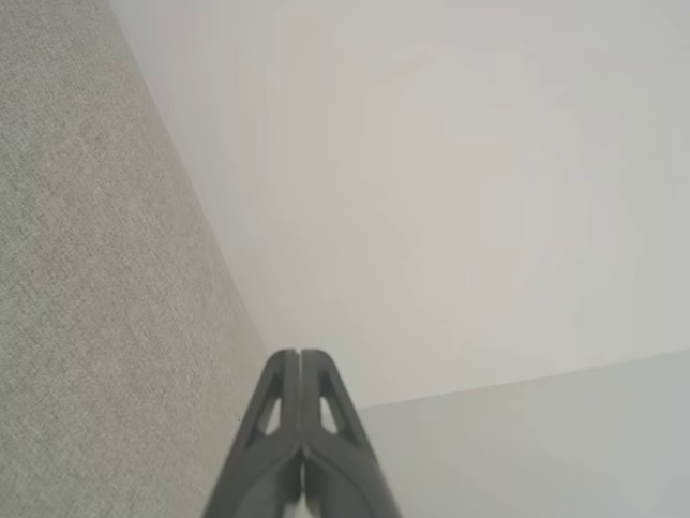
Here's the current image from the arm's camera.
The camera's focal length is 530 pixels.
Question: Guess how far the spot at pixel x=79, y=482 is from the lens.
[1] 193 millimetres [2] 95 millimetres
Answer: [1] 193 millimetres

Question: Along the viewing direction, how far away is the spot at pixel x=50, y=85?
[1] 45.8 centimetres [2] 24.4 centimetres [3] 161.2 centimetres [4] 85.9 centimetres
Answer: [2] 24.4 centimetres

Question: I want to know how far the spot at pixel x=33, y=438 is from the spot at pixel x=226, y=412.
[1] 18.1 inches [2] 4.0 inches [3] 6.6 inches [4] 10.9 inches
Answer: [3] 6.6 inches

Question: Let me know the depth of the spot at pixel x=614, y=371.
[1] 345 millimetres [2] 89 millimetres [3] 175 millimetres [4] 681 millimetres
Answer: [4] 681 millimetres

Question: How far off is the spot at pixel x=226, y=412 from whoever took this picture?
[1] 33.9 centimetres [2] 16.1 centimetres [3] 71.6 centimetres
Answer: [1] 33.9 centimetres

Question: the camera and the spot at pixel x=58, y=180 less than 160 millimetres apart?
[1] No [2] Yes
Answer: [1] No

